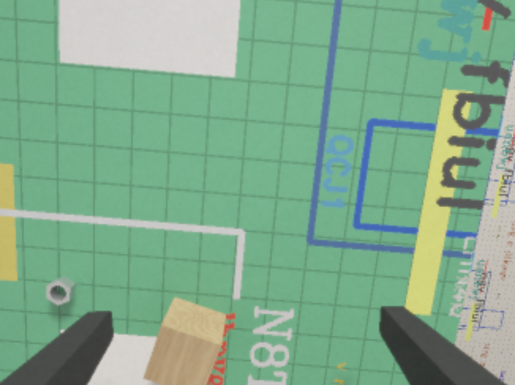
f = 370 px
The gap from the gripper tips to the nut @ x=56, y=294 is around 84 mm.
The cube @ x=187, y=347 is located 25 mm from the end effector's fingertips.
